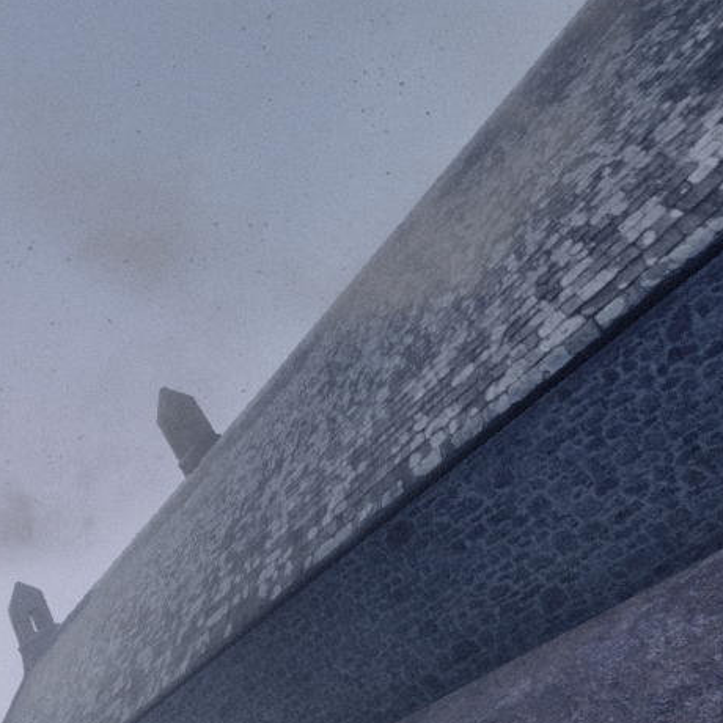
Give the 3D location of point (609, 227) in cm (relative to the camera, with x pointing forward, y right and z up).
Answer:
(811, 383, 215)

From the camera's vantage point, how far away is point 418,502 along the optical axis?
924cm

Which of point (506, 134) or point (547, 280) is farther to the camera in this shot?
point (506, 134)

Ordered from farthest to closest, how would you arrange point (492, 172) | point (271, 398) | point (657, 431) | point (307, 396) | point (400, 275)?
point (271, 398), point (307, 396), point (400, 275), point (492, 172), point (657, 431)

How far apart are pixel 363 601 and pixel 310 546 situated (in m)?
1.51

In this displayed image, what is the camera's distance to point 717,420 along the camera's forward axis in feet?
22.9

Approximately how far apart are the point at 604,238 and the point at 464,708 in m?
7.51

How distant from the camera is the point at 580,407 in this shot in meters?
7.75

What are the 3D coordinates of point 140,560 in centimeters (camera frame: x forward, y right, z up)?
(2205, -967, -853)

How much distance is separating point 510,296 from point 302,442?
6989mm

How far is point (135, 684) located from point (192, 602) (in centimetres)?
307

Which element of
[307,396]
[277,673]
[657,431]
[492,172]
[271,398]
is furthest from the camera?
[271,398]

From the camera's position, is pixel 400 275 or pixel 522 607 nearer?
pixel 522 607

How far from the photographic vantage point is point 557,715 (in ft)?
21.3

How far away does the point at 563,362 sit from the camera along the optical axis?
24.9 feet

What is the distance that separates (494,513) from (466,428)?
137cm

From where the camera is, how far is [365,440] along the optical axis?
11043mm

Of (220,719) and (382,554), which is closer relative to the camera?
(382,554)

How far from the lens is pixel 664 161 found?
7814 mm

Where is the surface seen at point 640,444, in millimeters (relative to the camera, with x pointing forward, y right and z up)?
(7447, 3749, -1066)

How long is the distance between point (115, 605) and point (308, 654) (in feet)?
48.1

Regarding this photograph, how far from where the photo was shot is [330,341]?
16020 mm

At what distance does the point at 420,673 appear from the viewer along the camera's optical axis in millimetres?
9647
